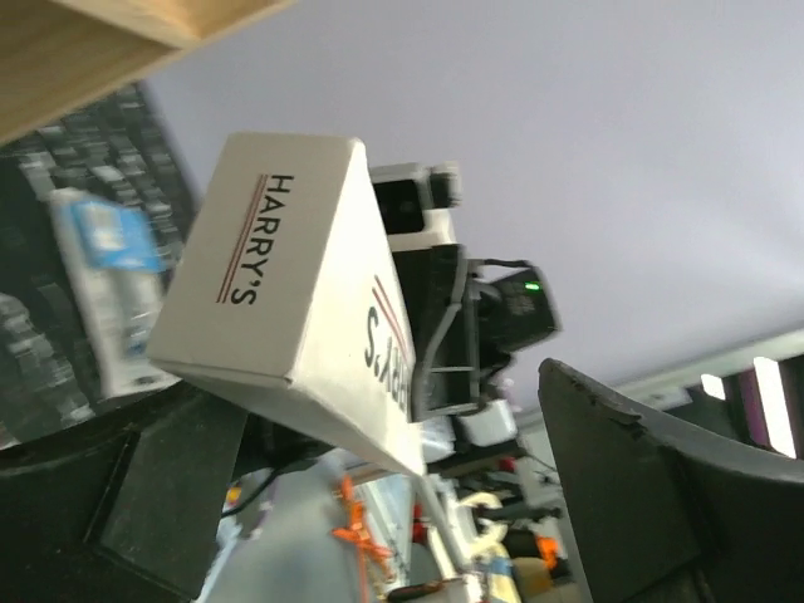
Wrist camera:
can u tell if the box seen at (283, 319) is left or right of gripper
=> left
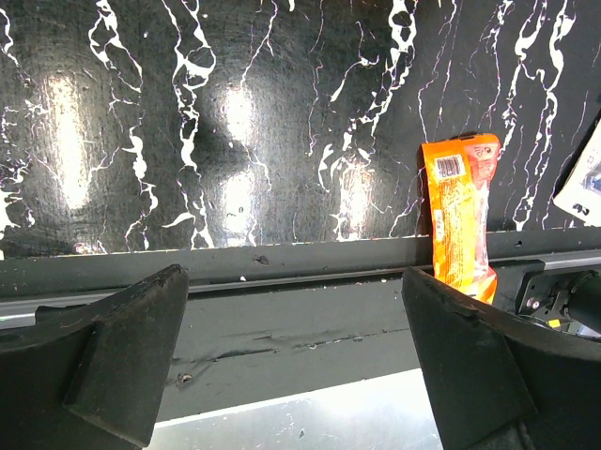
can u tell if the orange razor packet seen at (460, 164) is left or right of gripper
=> right
